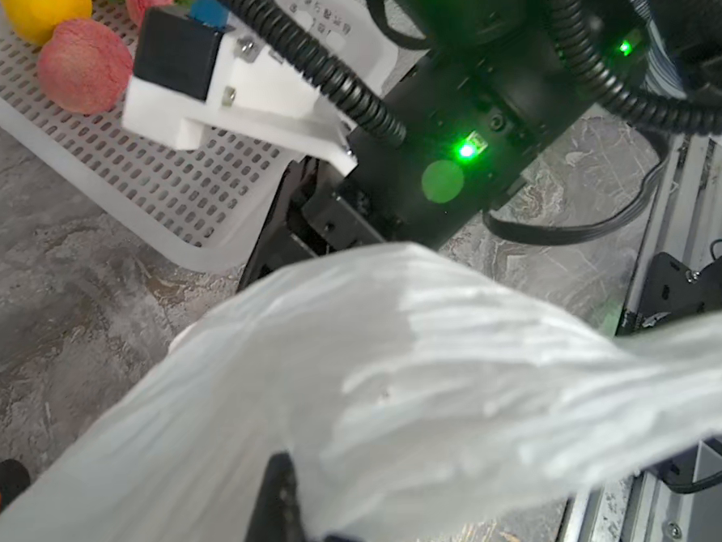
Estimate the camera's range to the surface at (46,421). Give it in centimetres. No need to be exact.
35 cm
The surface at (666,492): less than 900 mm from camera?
Yes
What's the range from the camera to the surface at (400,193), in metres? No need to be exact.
0.18 m
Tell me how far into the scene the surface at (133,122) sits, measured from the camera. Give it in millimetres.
183 mm
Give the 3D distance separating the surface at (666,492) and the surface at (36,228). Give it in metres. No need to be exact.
0.53 m
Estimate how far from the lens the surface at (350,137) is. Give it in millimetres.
187 mm
